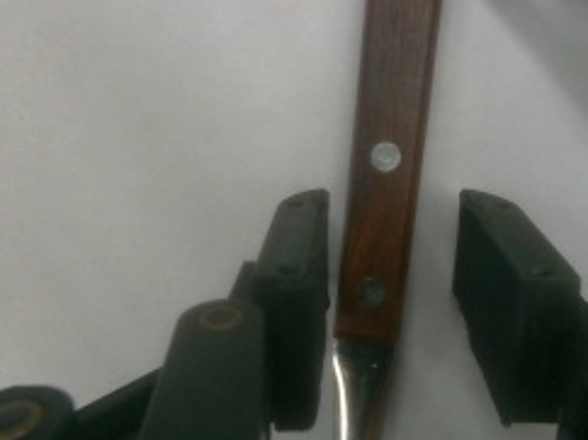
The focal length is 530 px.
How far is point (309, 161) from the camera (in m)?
0.116
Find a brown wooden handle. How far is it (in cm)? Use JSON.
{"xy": [394, 110], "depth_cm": 9.5}
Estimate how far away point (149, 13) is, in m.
0.121
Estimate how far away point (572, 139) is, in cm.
11.1
